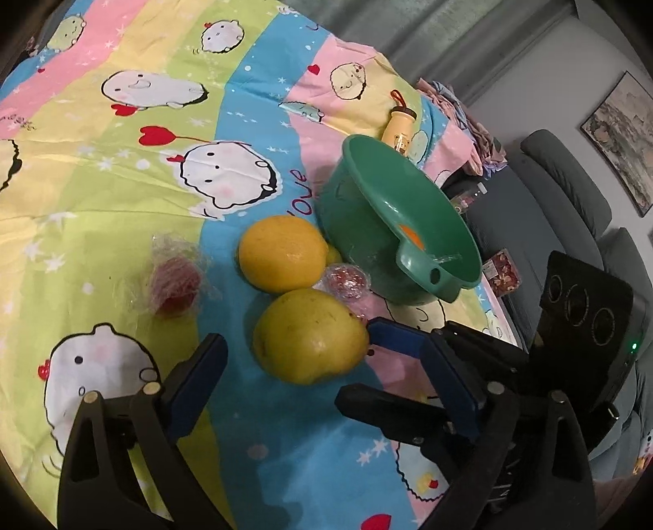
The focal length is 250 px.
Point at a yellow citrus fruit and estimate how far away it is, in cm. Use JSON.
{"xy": [282, 251], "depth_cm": 14.3}
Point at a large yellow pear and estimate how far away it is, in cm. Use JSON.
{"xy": [307, 339], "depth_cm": 11.4}
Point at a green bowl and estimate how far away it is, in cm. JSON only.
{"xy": [391, 223], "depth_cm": 17.0}
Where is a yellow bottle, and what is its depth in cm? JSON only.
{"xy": [398, 135], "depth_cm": 49.0}
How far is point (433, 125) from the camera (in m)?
0.606
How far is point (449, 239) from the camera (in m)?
0.312
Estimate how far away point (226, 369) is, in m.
0.121
